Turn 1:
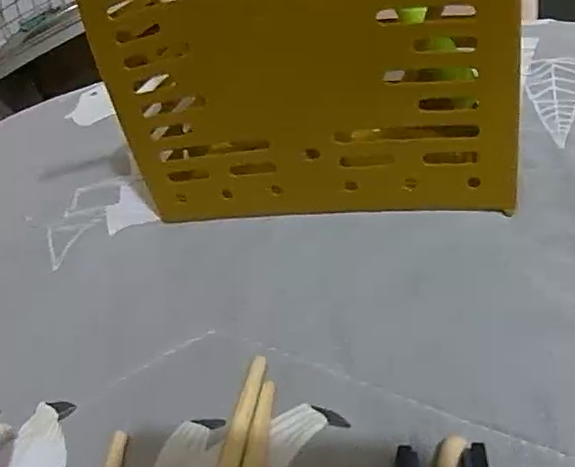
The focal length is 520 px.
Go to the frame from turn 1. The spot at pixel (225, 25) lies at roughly 16.5 centimeters from the camera.
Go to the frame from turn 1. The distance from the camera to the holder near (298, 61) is 16.7 centimeters.
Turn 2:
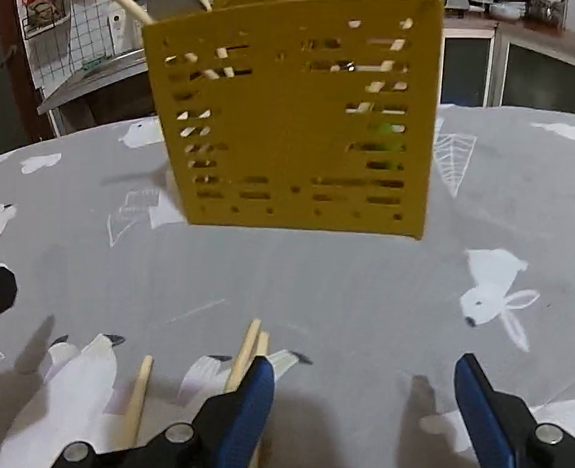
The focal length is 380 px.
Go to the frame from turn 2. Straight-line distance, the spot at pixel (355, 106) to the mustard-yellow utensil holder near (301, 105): 2.6 centimeters.
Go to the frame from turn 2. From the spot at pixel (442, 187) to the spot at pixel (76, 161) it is 37.0 centimeters.
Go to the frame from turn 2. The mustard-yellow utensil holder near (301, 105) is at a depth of 17.7 centimeters.
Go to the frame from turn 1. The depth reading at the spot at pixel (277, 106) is 18.0 centimeters.
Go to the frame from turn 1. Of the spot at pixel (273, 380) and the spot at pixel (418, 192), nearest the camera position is the spot at pixel (273, 380).
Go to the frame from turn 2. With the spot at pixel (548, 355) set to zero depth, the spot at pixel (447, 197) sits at 9.7 centimeters.
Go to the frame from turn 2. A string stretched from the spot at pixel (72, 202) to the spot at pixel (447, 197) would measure 30.6 centimeters.
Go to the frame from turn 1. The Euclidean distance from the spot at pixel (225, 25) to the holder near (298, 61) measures 2.8 centimeters.
